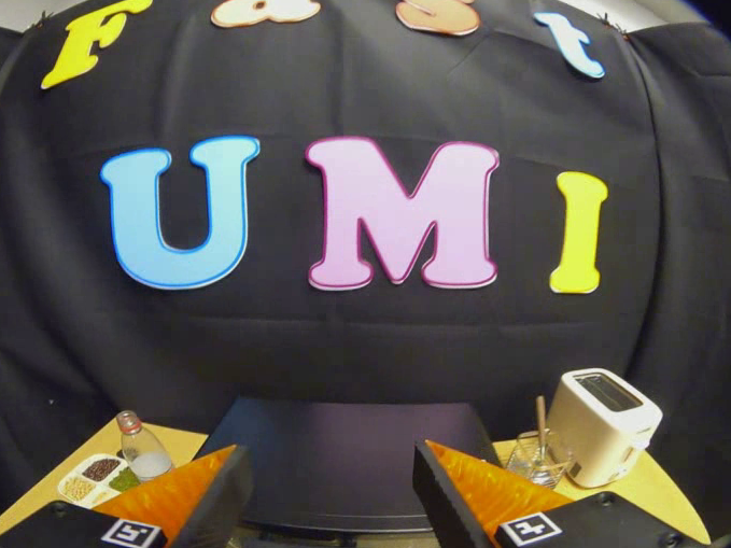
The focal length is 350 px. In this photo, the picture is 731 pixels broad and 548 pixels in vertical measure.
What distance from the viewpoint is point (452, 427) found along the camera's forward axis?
0.38 m

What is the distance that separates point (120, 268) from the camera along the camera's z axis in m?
0.61

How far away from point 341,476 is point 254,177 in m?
0.58

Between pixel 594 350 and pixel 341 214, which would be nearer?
pixel 341 214

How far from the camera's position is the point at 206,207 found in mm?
616

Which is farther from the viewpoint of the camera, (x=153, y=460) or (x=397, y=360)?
(x=397, y=360)

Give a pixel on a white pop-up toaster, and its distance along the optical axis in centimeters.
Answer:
[604,425], 40.6 centimeters

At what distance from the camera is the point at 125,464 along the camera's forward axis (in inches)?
17.14

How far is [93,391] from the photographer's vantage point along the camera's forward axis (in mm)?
633

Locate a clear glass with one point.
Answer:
[539, 454]

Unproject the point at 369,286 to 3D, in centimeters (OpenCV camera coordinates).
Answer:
(0.9, 2.8, 67.5)

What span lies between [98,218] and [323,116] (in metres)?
0.53

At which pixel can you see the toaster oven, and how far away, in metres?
(339,476), 0.293 metres

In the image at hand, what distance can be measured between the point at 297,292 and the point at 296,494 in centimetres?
44.7

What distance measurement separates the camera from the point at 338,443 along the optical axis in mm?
352

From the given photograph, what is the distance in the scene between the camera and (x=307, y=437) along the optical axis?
0.36 meters

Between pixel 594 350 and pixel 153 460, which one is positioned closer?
pixel 153 460

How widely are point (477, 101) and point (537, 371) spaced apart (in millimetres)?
716

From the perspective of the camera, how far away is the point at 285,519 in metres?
0.23

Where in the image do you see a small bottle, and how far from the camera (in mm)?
[143,447], 308 mm

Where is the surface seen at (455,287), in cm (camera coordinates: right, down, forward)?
(18.2, 3.0, 69.5)
